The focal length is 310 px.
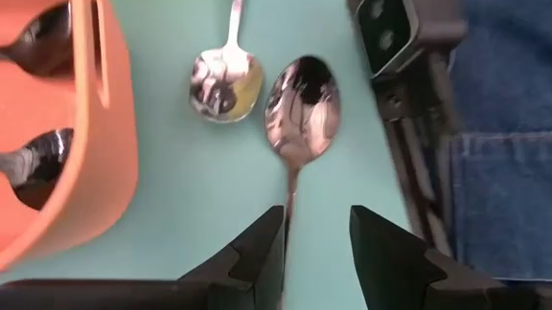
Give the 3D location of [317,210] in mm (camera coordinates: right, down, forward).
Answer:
(22, 30, 163)

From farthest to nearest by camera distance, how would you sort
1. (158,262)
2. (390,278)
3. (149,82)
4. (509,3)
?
1. (509,3)
2. (149,82)
3. (158,262)
4. (390,278)

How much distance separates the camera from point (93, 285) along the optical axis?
35mm

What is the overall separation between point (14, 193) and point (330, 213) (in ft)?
0.499

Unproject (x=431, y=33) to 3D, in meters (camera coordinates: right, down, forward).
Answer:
(0.069, -0.054, 0.135)

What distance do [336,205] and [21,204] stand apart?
6.00 inches

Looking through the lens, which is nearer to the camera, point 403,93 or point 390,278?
point 390,278

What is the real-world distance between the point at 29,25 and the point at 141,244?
0.117m

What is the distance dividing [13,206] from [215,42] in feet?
0.423

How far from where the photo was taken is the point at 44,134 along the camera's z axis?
14.9 cm

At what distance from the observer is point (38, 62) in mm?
154

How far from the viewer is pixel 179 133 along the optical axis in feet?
0.547

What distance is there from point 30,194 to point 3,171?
0.059ft

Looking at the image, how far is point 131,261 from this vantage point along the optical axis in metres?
0.149

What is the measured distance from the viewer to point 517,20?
0.652ft

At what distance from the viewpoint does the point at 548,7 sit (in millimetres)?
199

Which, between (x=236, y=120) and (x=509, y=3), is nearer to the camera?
(x=236, y=120)

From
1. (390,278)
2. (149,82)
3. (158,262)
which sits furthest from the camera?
(149,82)

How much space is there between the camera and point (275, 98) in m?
0.160

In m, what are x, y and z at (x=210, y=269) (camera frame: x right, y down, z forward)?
(-0.013, 0.023, 0.062)

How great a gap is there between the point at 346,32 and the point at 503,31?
107mm

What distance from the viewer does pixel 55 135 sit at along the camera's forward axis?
14.8 centimetres

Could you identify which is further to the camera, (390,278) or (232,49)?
(232,49)
